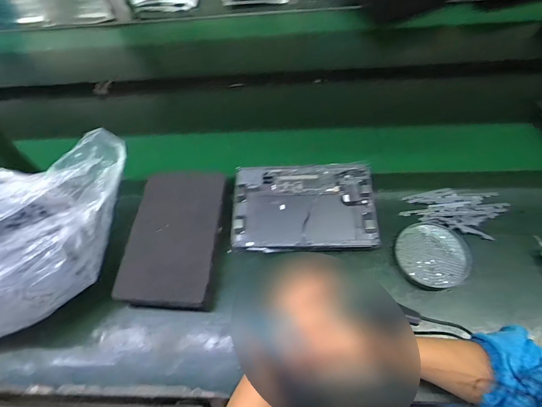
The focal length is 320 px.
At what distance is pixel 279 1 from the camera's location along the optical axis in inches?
39.68

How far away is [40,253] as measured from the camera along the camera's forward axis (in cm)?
47.1

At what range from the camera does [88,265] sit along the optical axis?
51.5 cm

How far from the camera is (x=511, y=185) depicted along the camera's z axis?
0.639 m

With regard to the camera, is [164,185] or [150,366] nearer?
[150,366]

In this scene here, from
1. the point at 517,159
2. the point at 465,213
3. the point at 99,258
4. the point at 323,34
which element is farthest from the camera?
the point at 323,34

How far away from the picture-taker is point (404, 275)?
53.8 cm

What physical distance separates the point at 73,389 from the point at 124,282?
6.64 inches

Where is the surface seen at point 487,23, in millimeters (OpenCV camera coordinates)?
(472, -393, 699)

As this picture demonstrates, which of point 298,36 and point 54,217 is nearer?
point 54,217

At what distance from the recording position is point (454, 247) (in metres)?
0.555

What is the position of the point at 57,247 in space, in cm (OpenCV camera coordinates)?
(-32.0, 6.6, 48.1)

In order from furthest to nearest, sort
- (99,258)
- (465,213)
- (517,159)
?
(517,159) > (465,213) > (99,258)

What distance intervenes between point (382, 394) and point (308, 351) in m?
0.108

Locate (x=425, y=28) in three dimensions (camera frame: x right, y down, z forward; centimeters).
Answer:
(43.4, -49.2, 90.1)

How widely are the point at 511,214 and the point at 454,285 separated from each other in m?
0.205

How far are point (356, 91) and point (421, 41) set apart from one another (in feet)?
1.089

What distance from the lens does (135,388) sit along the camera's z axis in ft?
1.598

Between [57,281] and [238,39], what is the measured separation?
1076 millimetres

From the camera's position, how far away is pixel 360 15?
103.1 centimetres

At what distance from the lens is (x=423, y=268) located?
544mm

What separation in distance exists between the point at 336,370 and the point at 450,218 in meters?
0.348

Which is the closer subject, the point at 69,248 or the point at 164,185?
the point at 69,248
